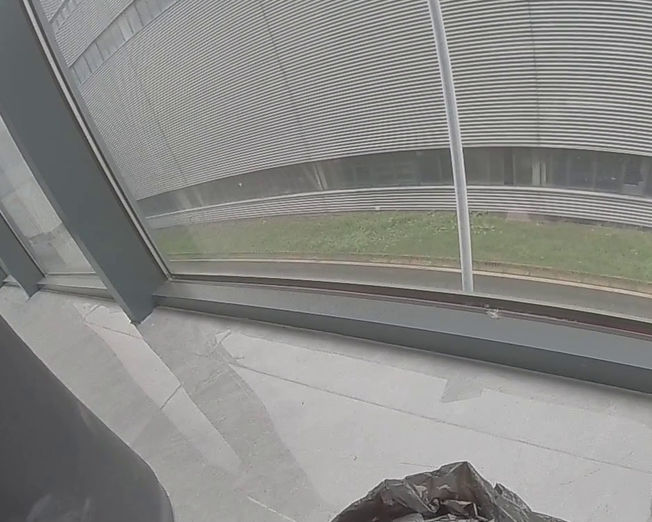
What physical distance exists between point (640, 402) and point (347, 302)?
0.494 m

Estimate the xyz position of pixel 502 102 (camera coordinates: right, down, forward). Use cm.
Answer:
(20.0, -19.4, 39.9)

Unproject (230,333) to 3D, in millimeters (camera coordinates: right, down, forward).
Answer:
(-201, 146, 739)

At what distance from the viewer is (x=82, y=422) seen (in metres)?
0.315

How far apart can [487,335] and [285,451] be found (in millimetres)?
334

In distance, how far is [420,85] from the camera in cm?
44.0

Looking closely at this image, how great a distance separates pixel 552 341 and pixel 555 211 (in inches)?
6.96

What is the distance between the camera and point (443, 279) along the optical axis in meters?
0.563

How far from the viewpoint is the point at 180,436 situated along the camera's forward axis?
520 mm

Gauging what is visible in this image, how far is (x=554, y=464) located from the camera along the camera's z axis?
1.085 feet

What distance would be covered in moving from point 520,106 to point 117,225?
0.875 metres

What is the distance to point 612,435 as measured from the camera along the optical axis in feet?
1.102

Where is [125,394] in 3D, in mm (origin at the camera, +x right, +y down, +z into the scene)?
(-425, 256, 664)

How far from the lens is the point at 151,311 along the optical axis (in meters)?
0.936

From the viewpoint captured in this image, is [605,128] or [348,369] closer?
[605,128]

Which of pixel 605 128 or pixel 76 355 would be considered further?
pixel 76 355

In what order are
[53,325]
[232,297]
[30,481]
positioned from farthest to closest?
[53,325] → [232,297] → [30,481]

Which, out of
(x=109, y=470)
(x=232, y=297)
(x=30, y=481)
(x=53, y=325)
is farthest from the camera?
(x=53, y=325)

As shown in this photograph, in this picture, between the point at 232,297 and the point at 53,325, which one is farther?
the point at 53,325

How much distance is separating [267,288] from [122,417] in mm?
398

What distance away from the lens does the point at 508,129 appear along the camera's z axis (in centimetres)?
40.9

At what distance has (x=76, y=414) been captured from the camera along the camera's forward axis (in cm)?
31.4

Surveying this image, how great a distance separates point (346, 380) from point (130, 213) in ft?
2.294
